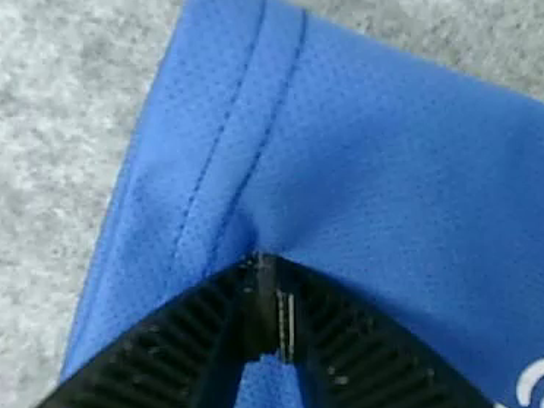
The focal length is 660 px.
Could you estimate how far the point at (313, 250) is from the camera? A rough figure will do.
Its depth is about 5in.
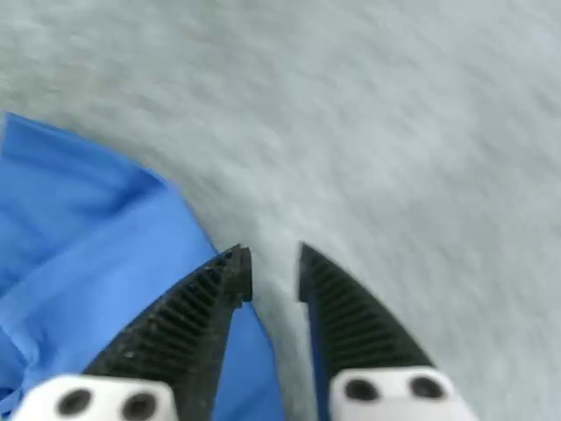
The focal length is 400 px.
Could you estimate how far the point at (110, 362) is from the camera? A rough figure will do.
Its depth is about 3in.
